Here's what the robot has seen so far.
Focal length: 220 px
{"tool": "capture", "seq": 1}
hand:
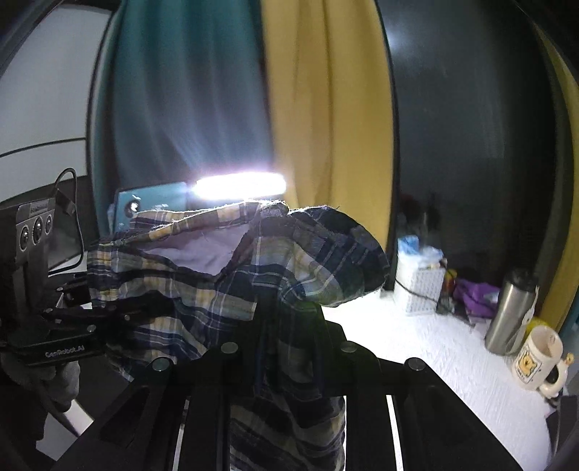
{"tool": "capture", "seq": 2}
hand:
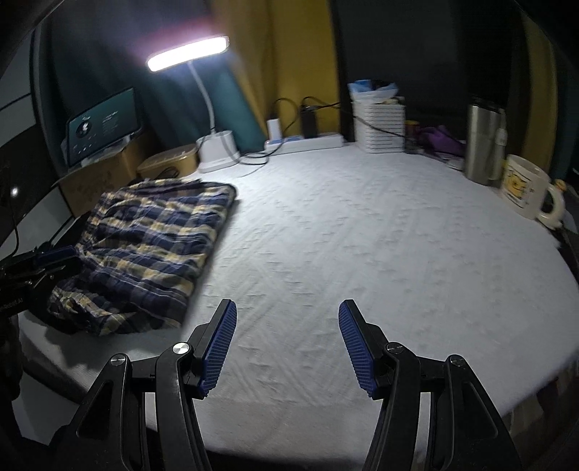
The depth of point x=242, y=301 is 205 mm.
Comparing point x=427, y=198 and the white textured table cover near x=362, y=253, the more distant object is point x=427, y=198.
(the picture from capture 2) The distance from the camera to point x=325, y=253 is 236 mm.
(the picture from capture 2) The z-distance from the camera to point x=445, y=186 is 309 mm.
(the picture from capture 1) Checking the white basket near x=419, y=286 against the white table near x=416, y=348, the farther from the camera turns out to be the white basket.
